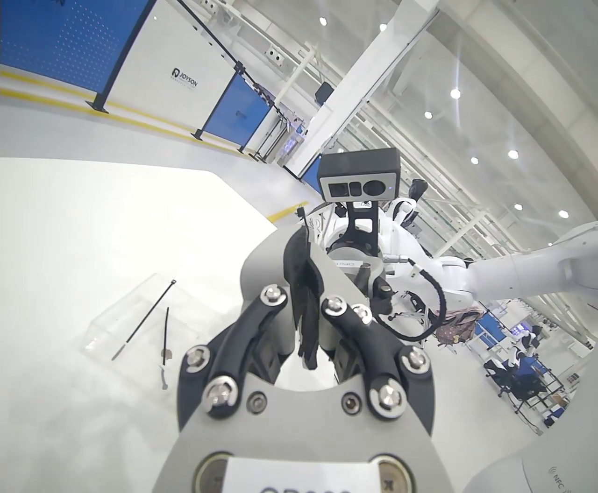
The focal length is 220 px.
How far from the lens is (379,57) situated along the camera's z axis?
4.107 metres

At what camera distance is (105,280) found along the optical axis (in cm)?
25.1

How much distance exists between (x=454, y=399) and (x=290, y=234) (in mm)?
3182

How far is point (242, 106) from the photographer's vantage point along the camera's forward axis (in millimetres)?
3230

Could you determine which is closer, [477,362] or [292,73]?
[477,362]

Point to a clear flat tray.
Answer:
(107, 323)

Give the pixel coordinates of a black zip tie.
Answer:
[302,216]

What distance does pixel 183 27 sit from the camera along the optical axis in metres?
1.828

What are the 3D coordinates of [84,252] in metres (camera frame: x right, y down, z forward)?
(-0.266, 0.008, 0.257)

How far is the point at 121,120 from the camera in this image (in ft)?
6.560

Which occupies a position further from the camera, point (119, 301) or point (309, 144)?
point (309, 144)

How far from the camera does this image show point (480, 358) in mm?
4136

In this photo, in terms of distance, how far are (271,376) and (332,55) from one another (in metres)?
6.065

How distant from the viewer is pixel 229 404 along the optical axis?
2.13 inches

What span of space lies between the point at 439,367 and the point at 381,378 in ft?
11.237

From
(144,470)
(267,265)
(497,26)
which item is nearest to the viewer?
(267,265)

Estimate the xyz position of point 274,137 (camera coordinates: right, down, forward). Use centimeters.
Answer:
(-58.3, -213.7, 435.4)

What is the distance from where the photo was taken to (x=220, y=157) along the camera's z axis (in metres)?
3.125

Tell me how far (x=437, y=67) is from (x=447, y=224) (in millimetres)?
3255
